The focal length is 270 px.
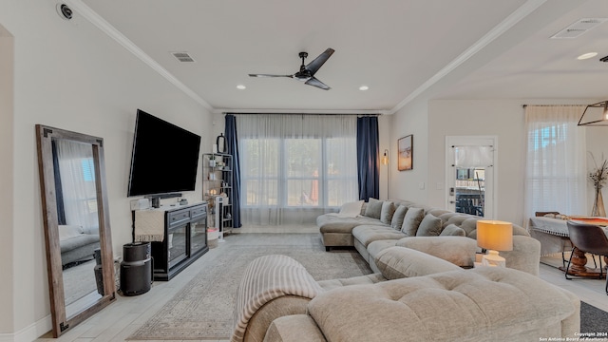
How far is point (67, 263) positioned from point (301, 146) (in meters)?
4.55

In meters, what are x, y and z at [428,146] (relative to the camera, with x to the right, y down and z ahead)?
(2.11, -0.41, 4.57)

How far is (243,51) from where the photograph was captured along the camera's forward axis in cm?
333

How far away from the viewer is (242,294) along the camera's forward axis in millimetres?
1197

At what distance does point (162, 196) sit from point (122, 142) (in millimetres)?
1022

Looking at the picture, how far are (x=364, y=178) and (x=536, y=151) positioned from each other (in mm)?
3007

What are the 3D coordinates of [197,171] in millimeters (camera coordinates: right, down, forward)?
(-1952, 9, 4945)

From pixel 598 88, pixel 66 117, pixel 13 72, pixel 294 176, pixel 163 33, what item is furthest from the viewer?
pixel 294 176

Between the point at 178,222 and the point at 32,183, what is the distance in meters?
1.66

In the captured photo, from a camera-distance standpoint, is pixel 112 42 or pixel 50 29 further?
pixel 112 42

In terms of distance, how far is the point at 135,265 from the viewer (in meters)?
2.89

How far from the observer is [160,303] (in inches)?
107

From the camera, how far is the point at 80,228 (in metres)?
2.47

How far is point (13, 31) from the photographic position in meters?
1.95

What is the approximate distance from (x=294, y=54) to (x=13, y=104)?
2.63 m

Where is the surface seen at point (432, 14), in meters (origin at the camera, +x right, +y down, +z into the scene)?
(1.22, -1.48, 2.56)

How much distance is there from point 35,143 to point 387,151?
583 centimetres

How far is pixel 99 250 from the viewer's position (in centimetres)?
266

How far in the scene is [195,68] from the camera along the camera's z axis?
3.88 m

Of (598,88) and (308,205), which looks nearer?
(598,88)

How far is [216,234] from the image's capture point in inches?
197

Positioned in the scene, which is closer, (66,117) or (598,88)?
(66,117)

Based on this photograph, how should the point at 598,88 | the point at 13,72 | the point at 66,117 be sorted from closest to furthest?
the point at 13,72 → the point at 66,117 → the point at 598,88
